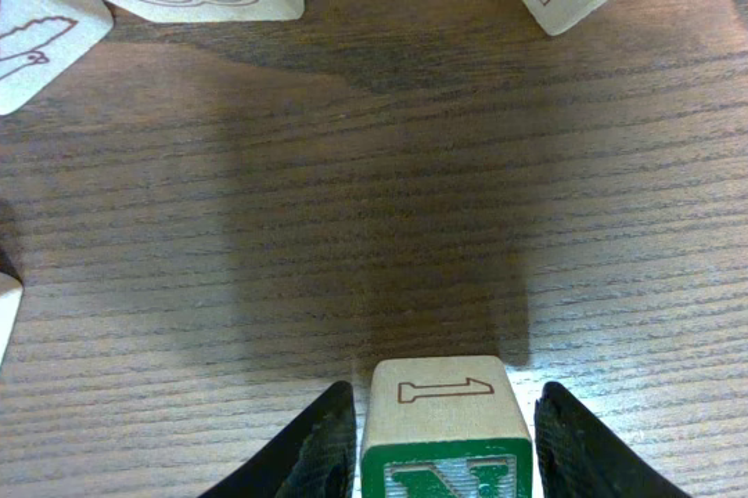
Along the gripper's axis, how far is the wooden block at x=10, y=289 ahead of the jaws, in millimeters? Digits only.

8

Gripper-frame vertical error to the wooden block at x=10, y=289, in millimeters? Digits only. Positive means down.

-24

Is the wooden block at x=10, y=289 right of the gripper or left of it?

left

